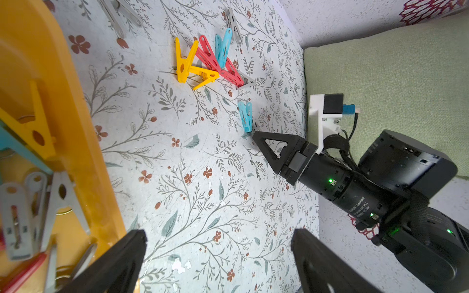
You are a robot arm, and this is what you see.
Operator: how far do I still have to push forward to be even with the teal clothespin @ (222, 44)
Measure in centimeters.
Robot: 25.1
